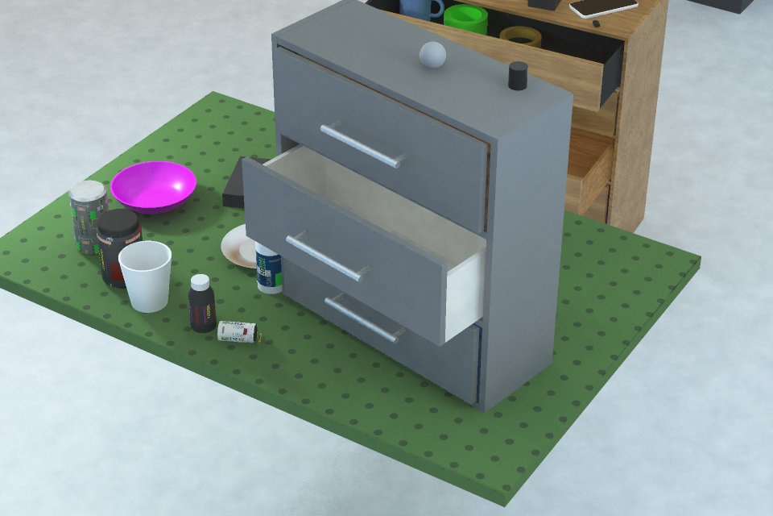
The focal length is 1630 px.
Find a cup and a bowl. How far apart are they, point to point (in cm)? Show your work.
Cup: at (146, 274), depth ≈ 272.9 cm
Bowl: at (153, 186), depth ≈ 310.0 cm
Difference across the image ≈ 16.8 cm
Depth difference = 310.0 - 272.9 = 37.1 cm
Distance = √(difference across the image² + depth difference²) = √(16.8² + 37.1²) = 40.7 cm
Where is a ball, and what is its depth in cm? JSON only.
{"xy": [432, 55], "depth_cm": 242.6}
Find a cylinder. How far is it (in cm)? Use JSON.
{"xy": [518, 76], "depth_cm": 238.5}
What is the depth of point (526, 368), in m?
2.625
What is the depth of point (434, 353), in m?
2.585
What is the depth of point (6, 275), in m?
2.878
